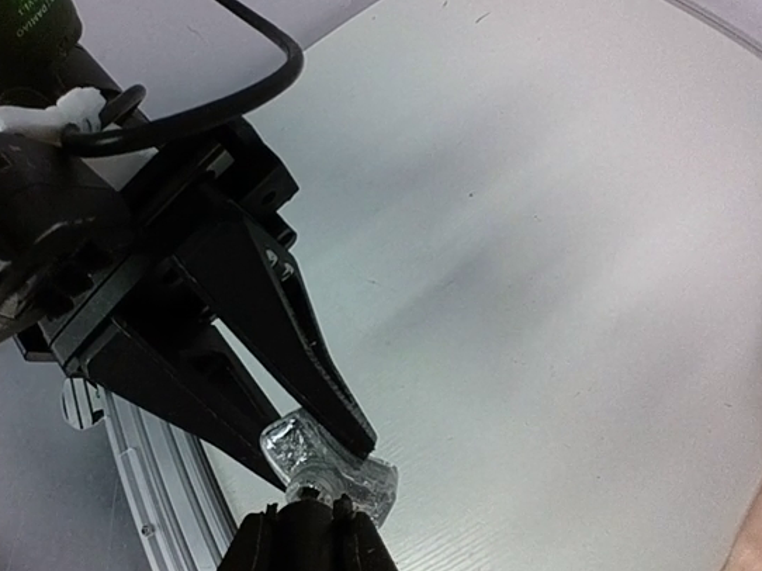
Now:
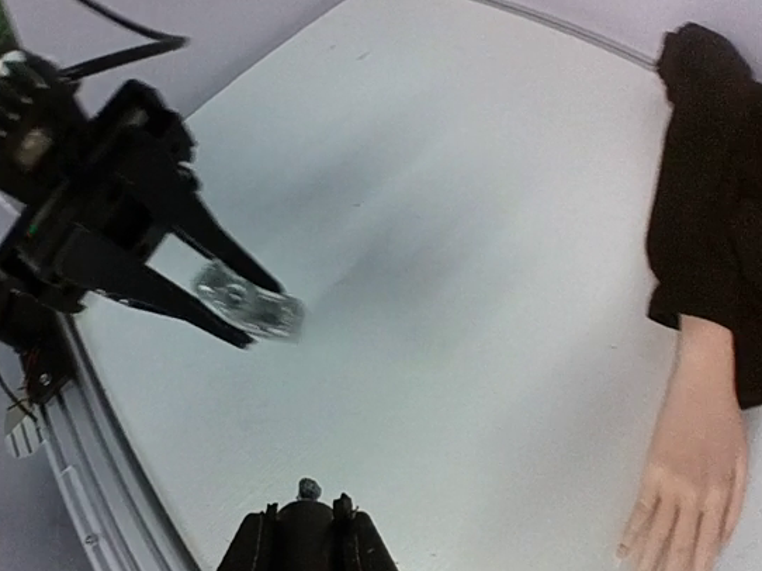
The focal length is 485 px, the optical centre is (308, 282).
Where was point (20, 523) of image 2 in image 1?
[73, 493]
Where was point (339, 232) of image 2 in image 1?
[444, 224]
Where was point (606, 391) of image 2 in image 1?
[705, 451]
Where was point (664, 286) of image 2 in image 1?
out of view
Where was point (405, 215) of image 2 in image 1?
[519, 214]
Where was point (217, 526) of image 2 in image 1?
hidden
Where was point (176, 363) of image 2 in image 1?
hidden
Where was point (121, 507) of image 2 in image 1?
[180, 496]
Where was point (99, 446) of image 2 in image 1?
[161, 428]
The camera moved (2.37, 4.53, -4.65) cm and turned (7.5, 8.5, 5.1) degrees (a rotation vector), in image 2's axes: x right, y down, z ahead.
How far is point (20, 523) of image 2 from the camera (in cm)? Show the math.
In image 1: (73, 493)
Lens distortion: too large to triangulate
Depth by eye ≈ 43.0 cm
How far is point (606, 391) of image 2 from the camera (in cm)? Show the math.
In image 1: (705, 451)
Lens distortion: too large to triangulate
Depth by eye ≈ 31.5 cm
